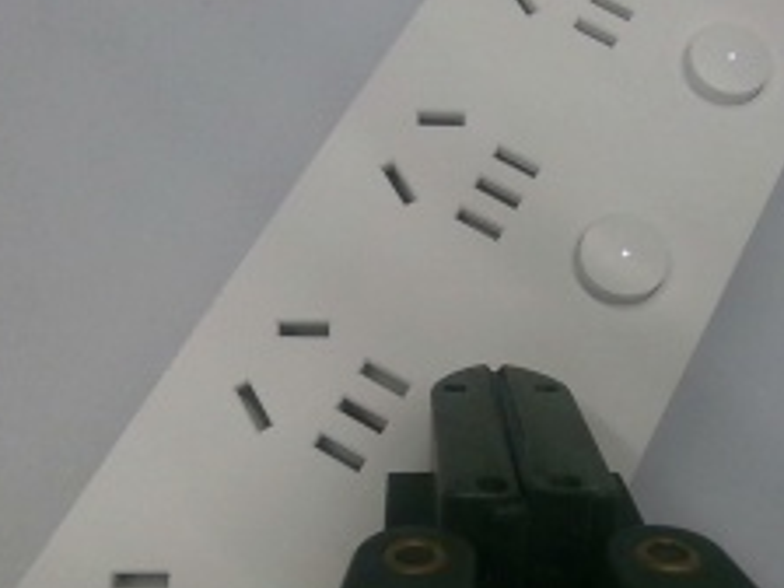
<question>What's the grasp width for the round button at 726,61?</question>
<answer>Best guess: 1.5 centimeters.</answer>
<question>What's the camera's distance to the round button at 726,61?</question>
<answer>Maybe 12.9 centimeters.</answer>
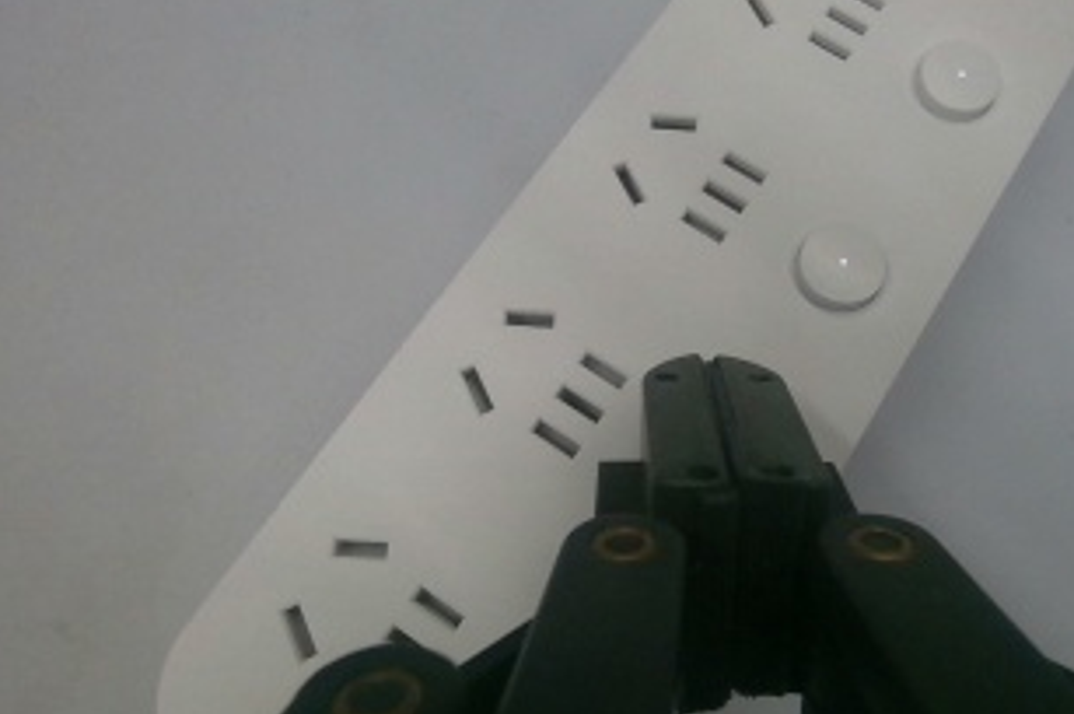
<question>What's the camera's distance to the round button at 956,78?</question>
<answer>Maybe 13.2 centimeters.</answer>
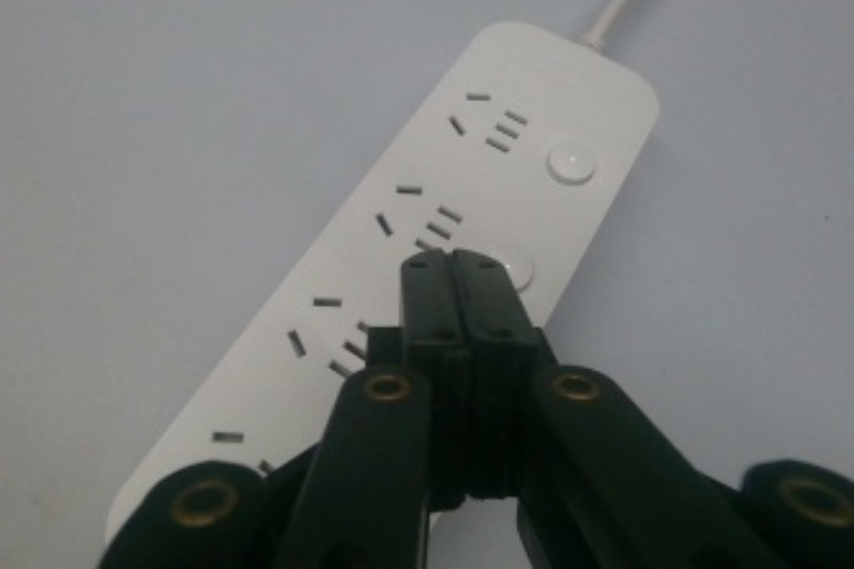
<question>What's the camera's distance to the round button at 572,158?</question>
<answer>Maybe 17.1 centimeters.</answer>
